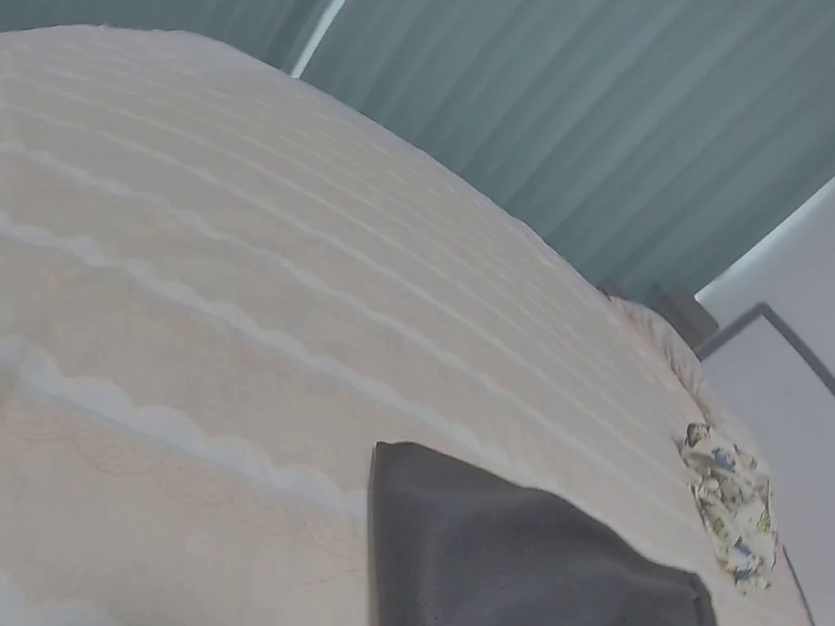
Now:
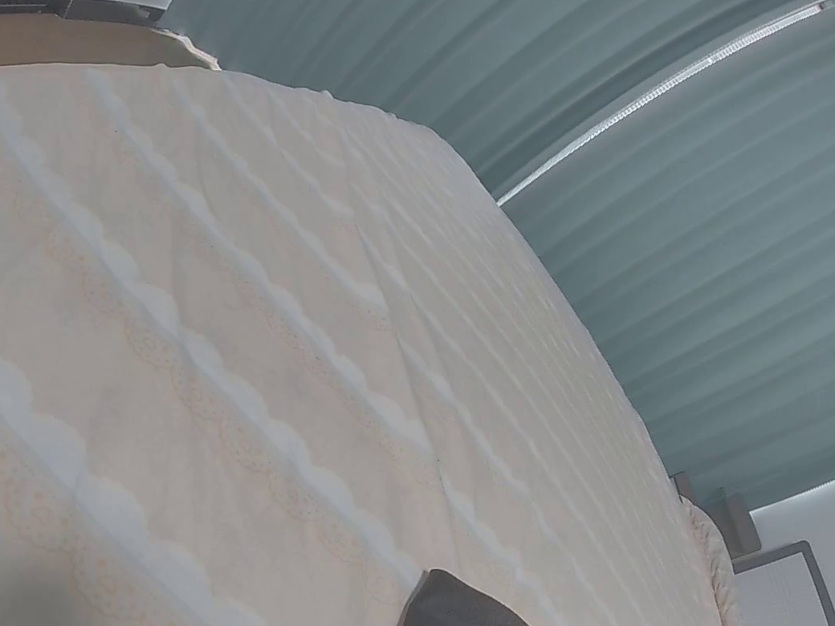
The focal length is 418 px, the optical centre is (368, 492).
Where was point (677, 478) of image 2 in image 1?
[603, 286]
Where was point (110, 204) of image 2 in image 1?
out of view
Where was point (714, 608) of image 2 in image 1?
[682, 391]
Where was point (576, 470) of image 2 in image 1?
[334, 203]
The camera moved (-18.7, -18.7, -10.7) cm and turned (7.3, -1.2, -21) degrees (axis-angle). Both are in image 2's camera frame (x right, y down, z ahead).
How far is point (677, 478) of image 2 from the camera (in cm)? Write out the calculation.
In image 1: (603, 286)
Lens distortion: too large to triangulate
Depth ≈ 166.0 cm
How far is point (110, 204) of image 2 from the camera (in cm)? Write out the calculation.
In image 1: out of view, so can't triangulate
Depth ≈ 15.6 cm
